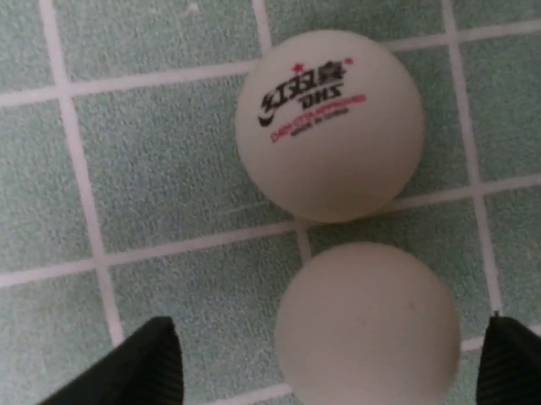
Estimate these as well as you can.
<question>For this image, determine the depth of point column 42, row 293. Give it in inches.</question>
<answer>5.3 in</answer>
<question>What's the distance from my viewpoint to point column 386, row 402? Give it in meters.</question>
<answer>0.103 m</answer>
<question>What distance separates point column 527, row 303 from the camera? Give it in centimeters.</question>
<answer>14.9 cm</answer>
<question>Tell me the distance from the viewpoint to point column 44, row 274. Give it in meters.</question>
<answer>0.135 m</answer>
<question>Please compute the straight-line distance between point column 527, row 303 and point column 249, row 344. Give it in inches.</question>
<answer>2.9 in</answer>
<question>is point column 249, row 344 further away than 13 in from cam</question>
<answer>no</answer>
